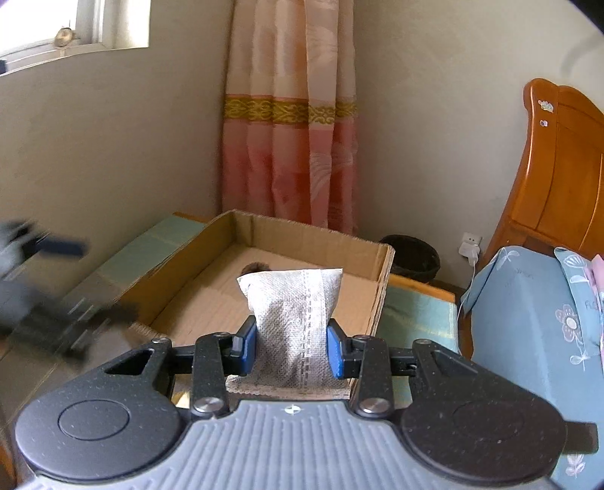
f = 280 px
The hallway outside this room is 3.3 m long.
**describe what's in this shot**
A gripper with blue-lined fingers holds a small whitish fabric pouch in front of an open cardboard box, in a bedroom with a curtain, a bin and a bed.

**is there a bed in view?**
Yes, there's a bed on the right side.

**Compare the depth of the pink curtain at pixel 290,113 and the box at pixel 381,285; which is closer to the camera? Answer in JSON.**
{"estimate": "box"}

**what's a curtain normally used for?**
It's normally used to block light or give privacy.

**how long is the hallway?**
The hallway is 3.3 m long.

